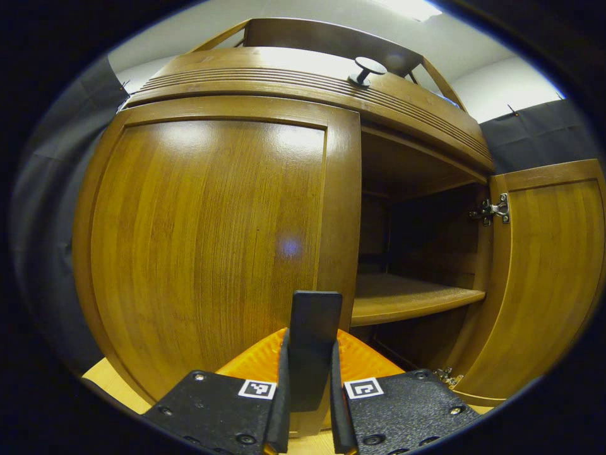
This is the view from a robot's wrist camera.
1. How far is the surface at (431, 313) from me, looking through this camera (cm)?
18.5cm
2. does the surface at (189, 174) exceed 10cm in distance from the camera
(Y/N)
Y
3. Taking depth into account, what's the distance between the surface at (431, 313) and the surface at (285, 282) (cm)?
18.3cm
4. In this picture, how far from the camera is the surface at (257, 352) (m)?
0.096m
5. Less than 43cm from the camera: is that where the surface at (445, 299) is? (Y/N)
Y
